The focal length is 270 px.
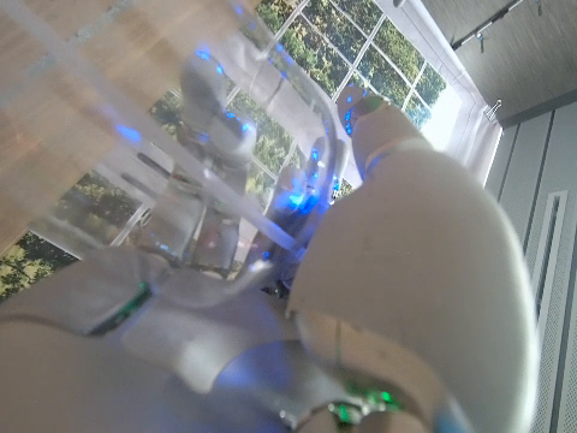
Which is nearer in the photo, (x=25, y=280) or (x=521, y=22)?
(x=25, y=280)

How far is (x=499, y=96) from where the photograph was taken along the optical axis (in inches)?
79.16

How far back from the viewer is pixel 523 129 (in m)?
1.985

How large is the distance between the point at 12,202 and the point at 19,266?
5.13 inches

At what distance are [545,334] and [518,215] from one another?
0.723 m

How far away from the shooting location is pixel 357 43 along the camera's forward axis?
78.8 centimetres

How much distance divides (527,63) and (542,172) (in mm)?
734

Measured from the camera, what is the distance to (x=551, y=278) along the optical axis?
1.186 meters

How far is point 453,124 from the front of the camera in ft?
2.967

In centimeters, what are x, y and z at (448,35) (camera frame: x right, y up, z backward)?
(114.4, 118.6, -189.8)

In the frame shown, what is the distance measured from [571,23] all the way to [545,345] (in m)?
1.754

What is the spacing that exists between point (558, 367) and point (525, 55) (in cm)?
181.7

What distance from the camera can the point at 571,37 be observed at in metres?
1.597

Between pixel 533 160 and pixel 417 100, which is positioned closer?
pixel 417 100

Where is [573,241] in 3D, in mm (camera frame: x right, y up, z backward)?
(1377, -110, -1226)

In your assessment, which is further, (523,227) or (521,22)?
(521,22)

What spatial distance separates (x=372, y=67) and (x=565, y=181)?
1.509 m

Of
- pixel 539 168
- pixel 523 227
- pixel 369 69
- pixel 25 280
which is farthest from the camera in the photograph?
pixel 539 168

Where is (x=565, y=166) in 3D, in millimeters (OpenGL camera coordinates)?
(1647, 273, -1527)

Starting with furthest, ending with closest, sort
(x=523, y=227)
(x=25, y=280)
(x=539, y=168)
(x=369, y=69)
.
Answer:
1. (x=539, y=168)
2. (x=523, y=227)
3. (x=369, y=69)
4. (x=25, y=280)

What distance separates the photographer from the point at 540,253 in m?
1.298

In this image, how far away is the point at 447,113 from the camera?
2.952 feet

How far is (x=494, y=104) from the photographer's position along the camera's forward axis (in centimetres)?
206.4
